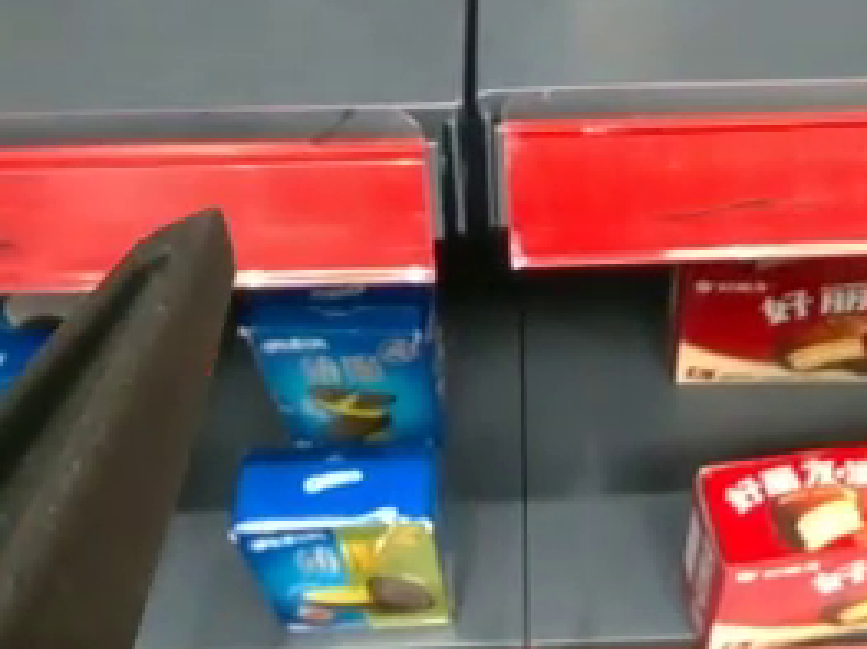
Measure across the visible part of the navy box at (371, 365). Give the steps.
Physical size ≈ 10.1 cm
Opposite edges: (258, 365), (436, 365)
Size in the image = 436 − 258 = 178 px
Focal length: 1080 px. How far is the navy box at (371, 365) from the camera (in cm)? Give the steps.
Distance from the camera = focal length × physical size / size in the image = 1080 × 10.1 / 178 = 61.3 cm
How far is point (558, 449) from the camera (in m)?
0.698
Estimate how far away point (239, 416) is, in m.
0.703
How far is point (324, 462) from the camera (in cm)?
55.2
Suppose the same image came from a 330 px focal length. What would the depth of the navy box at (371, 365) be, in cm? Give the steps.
Distance from the camera = focal length × physical size / size in the image = 330 × 10.1 / 178 = 18.7 cm
